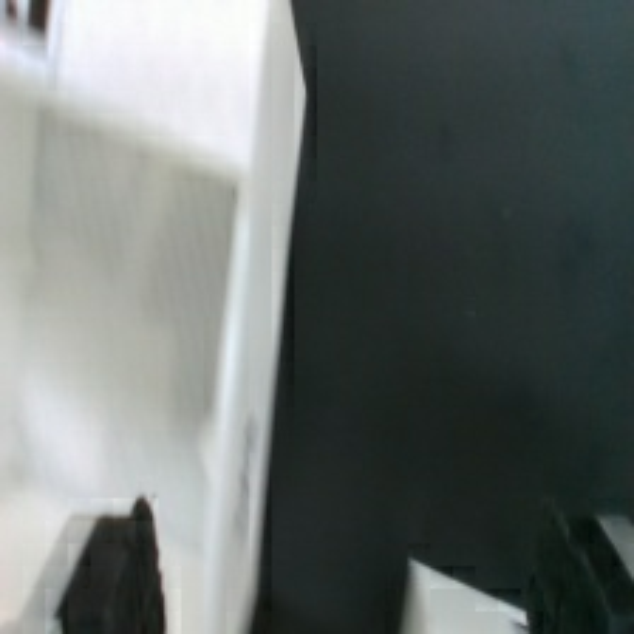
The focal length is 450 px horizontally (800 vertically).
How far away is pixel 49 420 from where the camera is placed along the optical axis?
203 mm

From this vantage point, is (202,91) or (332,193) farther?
(332,193)

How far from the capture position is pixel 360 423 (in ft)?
0.652

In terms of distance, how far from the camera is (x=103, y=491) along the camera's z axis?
8.03 inches

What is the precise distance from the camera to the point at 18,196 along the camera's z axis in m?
0.198

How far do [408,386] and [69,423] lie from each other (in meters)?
0.153

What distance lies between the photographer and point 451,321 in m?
0.195

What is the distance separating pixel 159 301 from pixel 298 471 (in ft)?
0.246

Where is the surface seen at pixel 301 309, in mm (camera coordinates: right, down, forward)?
(-9, 0, 197)

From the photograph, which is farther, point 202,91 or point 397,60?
point 397,60

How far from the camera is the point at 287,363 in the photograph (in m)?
0.199

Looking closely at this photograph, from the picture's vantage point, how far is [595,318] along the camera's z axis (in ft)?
0.628

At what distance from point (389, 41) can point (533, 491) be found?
126 millimetres

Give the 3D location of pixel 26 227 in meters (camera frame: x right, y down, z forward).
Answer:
(-0.131, -0.021, 0.199)

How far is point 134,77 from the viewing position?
0.319 ft

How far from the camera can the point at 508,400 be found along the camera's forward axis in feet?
0.639

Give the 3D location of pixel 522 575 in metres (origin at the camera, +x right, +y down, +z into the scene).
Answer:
(0.088, 0.066, 0.198)

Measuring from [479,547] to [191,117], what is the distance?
163 mm

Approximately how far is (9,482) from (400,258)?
0.613ft

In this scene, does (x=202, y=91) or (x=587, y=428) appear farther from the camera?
(x=587, y=428)

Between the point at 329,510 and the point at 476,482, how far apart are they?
6.5 centimetres
